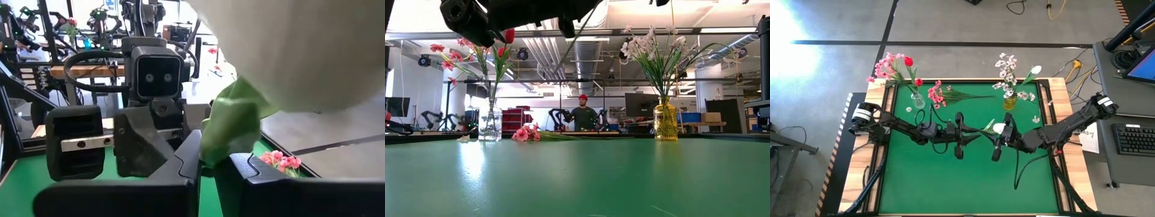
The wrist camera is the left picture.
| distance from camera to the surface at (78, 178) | 16 centimeters |
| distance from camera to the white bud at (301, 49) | 5 centimeters |
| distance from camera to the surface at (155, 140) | 14 centimeters |
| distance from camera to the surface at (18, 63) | 141 centimeters |
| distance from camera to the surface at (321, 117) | 294 centimeters |
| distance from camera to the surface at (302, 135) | 240 centimeters |
